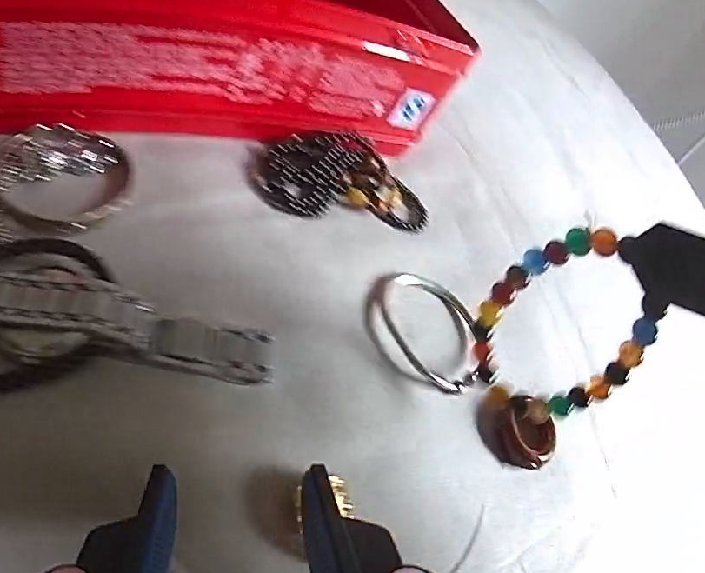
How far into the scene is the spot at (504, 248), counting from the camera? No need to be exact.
26 centimeters or so.
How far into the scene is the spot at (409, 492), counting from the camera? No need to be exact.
16 centimeters or so.
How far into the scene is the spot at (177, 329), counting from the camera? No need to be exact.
15 centimeters or so.
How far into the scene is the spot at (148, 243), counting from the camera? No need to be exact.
16 centimeters or so.
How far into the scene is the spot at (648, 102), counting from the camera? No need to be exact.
134 centimeters or so.
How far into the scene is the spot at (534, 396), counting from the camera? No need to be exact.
21 centimeters or so.
